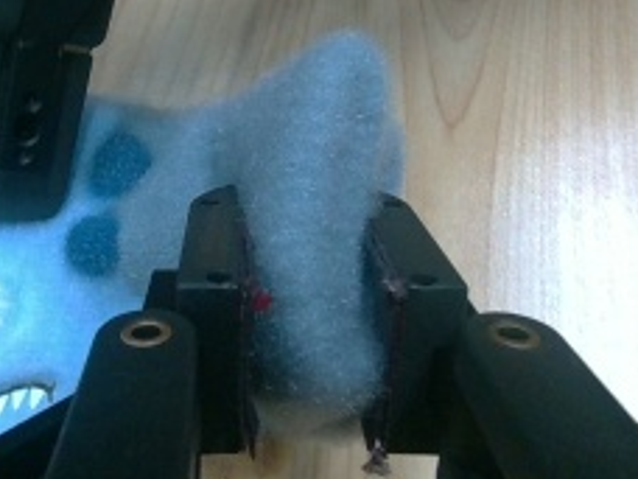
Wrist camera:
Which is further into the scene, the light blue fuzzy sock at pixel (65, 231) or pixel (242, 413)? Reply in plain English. The light blue fuzzy sock at pixel (65, 231).
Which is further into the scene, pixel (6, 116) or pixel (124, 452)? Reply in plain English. Pixel (6, 116).
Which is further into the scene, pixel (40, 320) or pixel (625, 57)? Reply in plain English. Pixel (625, 57).
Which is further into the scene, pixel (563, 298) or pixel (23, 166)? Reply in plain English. Pixel (563, 298).
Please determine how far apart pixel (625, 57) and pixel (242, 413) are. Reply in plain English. Somewhere around 155 mm.
